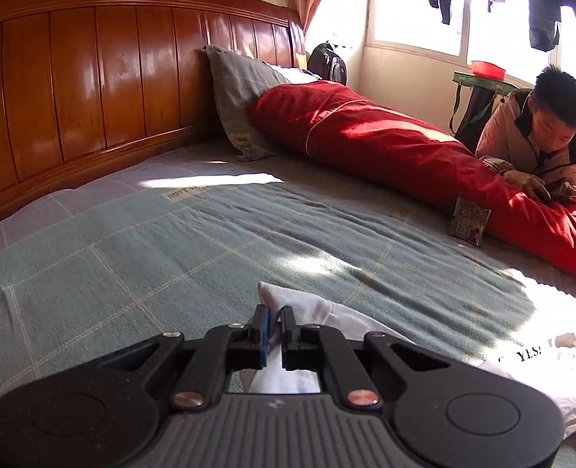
Q: Say whether pixel 85,329 sits closer to the lens than the small patterned box at 470,222 does.
A: yep
Q: How far does the wooden headboard at 80,85 sit from pixel 69,329?
A: about 56.0cm
Q: Please report the distance between the lens and the wooden headboard at 80,85.
A: about 48.6cm
Q: Find the depth of pixel 69,329.
A: about 23.2cm
Q: Tell me the distance from the viewpoint to pixel 247,7.
A: about 87.0cm
Q: What is the depth value of pixel 378,28?
A: about 194.8cm
